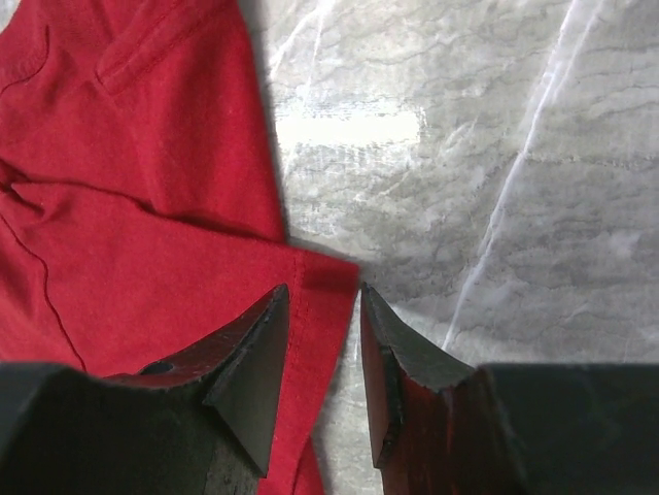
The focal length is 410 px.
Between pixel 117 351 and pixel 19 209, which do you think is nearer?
pixel 19 209

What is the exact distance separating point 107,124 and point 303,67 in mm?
94

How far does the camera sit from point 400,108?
0.428ft

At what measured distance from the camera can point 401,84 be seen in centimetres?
12.8

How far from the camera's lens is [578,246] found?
0.122m

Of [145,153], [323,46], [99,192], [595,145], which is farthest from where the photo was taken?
[99,192]

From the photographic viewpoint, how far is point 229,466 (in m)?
0.075

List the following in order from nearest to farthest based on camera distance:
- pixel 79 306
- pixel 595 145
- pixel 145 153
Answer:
pixel 595 145, pixel 145 153, pixel 79 306

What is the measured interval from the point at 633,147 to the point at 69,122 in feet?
0.708

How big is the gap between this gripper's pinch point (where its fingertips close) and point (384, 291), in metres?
0.023

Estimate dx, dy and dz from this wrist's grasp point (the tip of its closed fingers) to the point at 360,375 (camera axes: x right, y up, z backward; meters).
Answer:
(0.015, -0.036, -0.020)

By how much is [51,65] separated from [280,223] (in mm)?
127

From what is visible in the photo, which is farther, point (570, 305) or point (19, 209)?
point (19, 209)

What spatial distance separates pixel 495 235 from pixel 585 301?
1.34 inches

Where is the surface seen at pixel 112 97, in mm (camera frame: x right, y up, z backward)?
(-90, 59, -160)

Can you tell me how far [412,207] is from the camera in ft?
0.456

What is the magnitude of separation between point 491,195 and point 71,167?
0.186 meters

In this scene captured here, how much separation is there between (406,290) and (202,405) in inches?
3.94

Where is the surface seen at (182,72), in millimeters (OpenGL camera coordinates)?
(-53, 59, -138)

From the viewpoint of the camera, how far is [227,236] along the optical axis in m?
0.166

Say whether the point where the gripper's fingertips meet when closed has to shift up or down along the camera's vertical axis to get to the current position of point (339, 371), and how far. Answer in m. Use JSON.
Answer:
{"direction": "down", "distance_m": 0.036}

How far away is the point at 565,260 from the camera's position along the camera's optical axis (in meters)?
0.125

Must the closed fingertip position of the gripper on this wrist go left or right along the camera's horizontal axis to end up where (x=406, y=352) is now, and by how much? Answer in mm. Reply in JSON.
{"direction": "right", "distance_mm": 20}

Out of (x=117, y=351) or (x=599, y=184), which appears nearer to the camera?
(x=599, y=184)

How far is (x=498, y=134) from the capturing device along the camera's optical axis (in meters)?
0.122

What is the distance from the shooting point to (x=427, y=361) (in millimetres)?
80

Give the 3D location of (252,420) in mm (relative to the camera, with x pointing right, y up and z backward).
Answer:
(-19, -40, -92)
